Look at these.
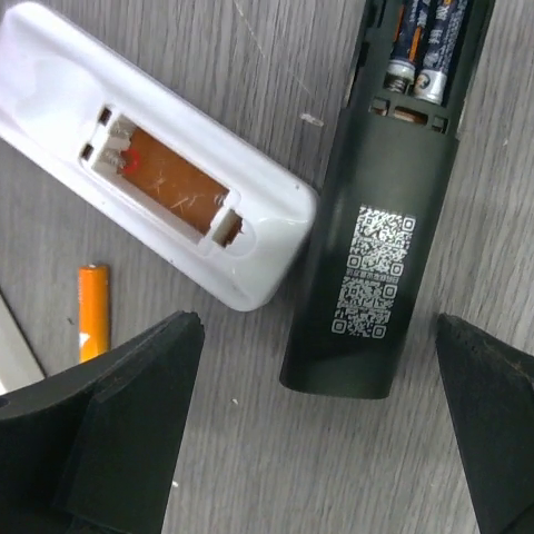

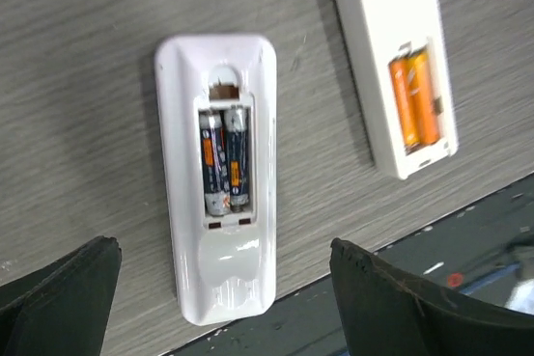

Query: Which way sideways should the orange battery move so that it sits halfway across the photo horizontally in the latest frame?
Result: left
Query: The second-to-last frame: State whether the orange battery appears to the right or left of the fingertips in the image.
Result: left
